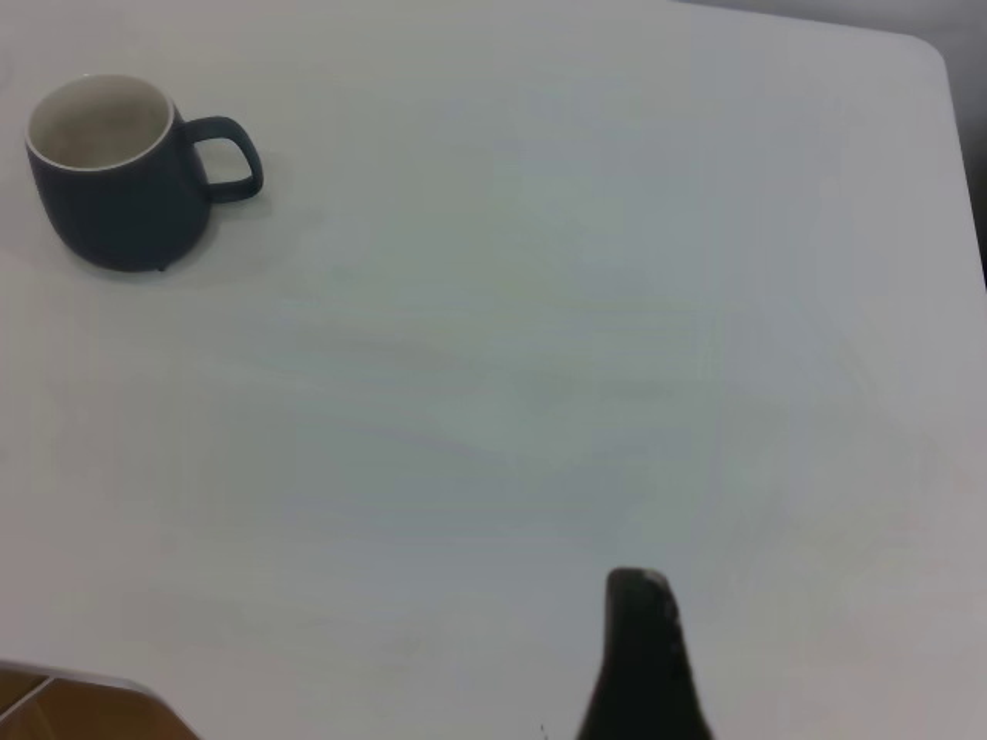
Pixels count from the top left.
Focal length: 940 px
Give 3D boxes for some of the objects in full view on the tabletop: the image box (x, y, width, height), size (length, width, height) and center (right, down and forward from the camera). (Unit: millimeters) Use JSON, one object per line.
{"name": "dark blue mug", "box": [26, 76, 238, 195], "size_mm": [114, 82, 85], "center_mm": [-199, -106, 543]}

